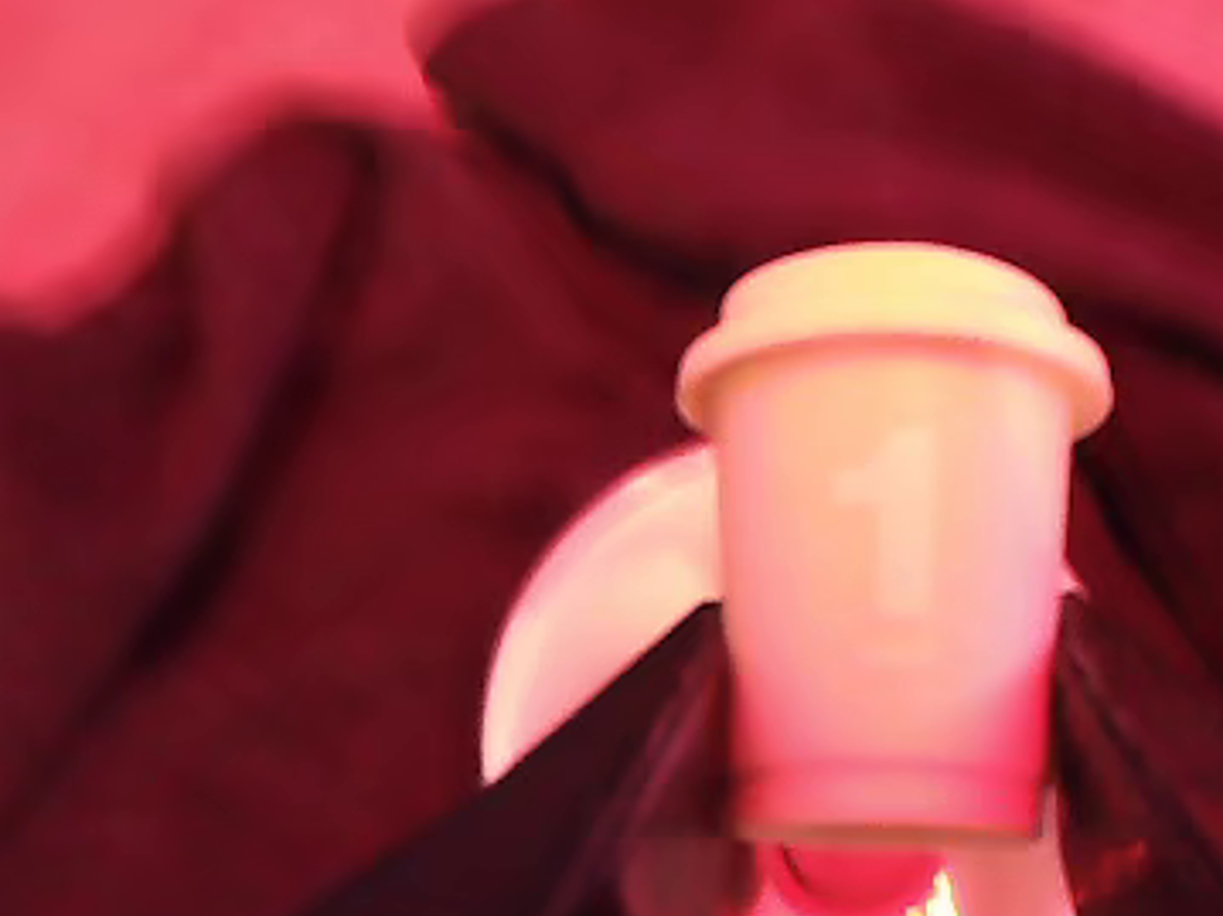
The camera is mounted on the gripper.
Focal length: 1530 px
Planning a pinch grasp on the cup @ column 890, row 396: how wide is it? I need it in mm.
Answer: 28 millimetres.
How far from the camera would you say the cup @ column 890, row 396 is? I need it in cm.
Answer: 12.0 centimetres.
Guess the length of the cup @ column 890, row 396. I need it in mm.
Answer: 47 millimetres.
